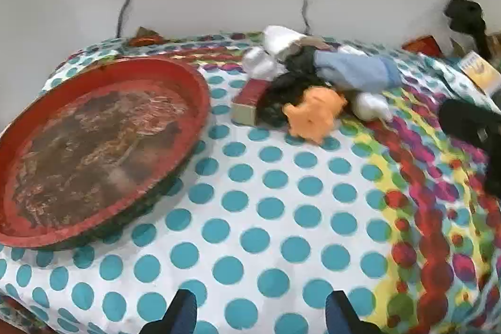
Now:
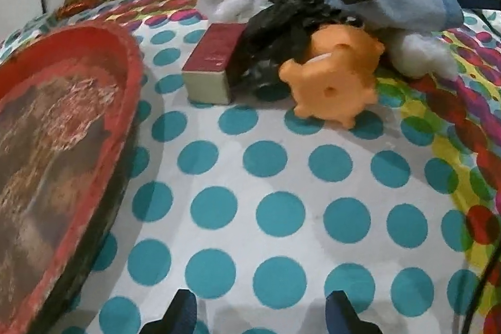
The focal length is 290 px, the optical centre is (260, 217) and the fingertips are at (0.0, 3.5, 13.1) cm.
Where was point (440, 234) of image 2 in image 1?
[365, 200]
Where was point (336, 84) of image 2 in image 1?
[312, 118]
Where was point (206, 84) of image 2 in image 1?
[243, 112]
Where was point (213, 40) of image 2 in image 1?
[250, 88]
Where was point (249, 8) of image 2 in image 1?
[273, 72]
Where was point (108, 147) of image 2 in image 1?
[182, 137]
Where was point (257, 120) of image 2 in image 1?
[269, 135]
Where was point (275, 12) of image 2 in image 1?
[287, 76]
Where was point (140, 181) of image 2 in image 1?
[200, 156]
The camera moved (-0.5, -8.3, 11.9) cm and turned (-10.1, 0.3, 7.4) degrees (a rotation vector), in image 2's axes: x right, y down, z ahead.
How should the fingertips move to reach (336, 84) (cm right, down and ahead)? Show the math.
Match in image 1: (312, 118)
Lens distortion: too large to triangulate
Estimated depth: about 13.4 cm
Right of the camera: about 3.9 cm
Down from the camera: about -6.8 cm
From the fingertips = (right, down, depth) - fingertips = (3.9, -6.8, 13.4) - (0.0, 3.5, 13.1) = (3.9, -10.3, 0.3) cm
Is that point where the fingertips would close? no
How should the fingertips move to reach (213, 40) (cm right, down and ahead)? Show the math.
Match in image 1: (250, 88)
Lens distortion: too large to triangulate
Estimated depth: about 16.2 cm
Right of the camera: about -3.1 cm
Down from the camera: about -11.5 cm
From the fingertips = (right, down, depth) - fingertips = (-3.1, -11.5, 16.2) - (0.0, 3.5, 13.1) = (-3.1, -15.0, 3.1) cm
Is that point where the fingertips would close? no
